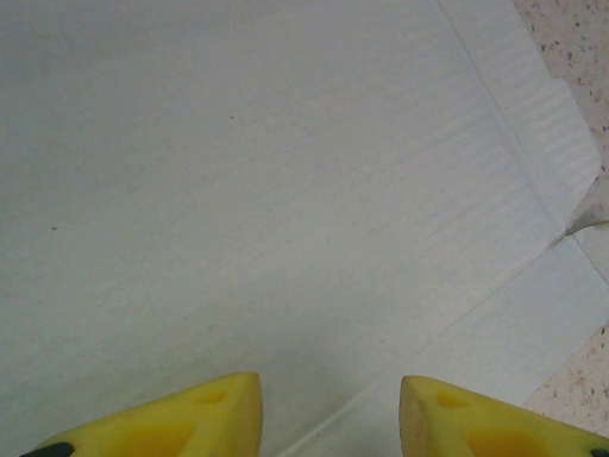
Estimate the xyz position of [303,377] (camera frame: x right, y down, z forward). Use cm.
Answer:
(0.0, 3.4, 10.5)

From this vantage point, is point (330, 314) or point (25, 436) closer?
point (25, 436)

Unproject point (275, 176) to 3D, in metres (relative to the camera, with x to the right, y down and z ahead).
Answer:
(-0.007, -0.012, 0.112)

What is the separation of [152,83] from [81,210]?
0.03 meters

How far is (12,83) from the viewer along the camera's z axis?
0.318ft

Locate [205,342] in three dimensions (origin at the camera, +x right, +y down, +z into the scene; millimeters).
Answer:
(-21, 24, 99)

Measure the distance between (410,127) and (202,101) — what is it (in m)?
0.06

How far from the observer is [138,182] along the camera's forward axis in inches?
3.99

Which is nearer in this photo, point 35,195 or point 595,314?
point 35,195

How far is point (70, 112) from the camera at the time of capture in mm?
100

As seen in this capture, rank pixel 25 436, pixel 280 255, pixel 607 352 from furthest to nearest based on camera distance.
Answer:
1. pixel 607 352
2. pixel 280 255
3. pixel 25 436

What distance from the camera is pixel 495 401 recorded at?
7.6cm

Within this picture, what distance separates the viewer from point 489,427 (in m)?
0.07

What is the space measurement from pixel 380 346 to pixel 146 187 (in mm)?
66

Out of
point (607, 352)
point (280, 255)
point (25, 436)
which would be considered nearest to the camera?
point (25, 436)

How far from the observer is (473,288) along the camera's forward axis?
4.94 inches

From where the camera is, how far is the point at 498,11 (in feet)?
0.50

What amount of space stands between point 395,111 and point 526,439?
0.09m

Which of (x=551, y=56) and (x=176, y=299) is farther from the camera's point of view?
(x=551, y=56)

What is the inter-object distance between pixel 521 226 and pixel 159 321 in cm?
10.5

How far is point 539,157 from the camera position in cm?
14.5

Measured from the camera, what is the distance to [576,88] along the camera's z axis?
15.8 cm
